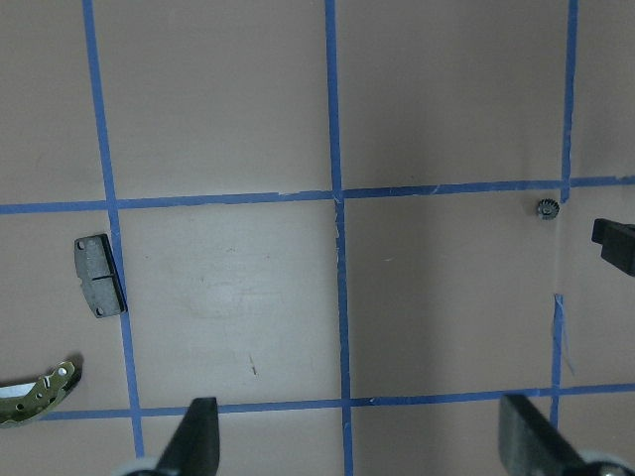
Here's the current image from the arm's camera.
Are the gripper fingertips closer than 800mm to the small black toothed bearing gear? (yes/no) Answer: yes
